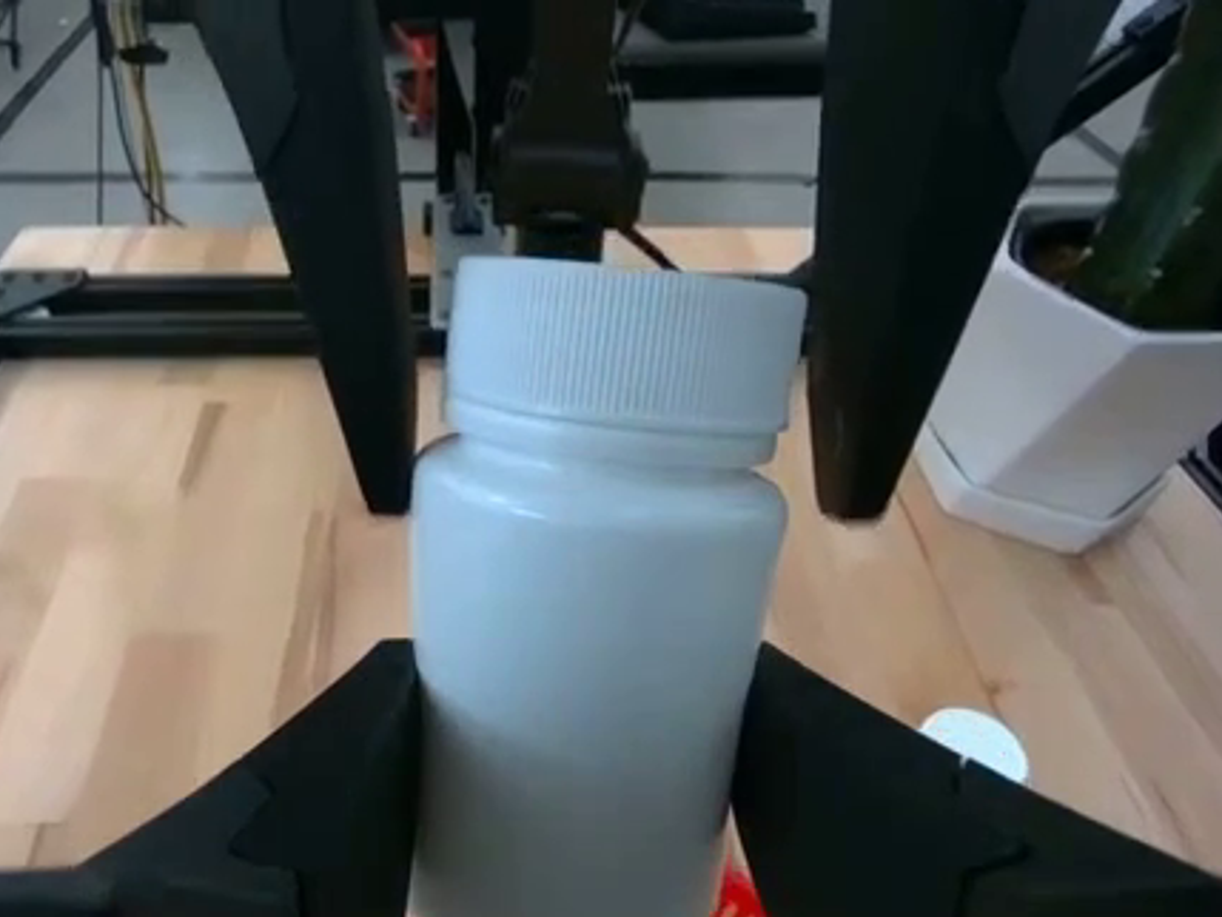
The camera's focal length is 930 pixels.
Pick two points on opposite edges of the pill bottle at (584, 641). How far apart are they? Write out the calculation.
Real size ≈ 3.4 cm
Edge pixels: (414, 640), (759, 643)
Apparent size = √((759 − 414)² + (643 − 640)²) = 345 px
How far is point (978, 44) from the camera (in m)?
0.080
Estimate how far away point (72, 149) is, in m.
2.919
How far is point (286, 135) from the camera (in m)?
0.085
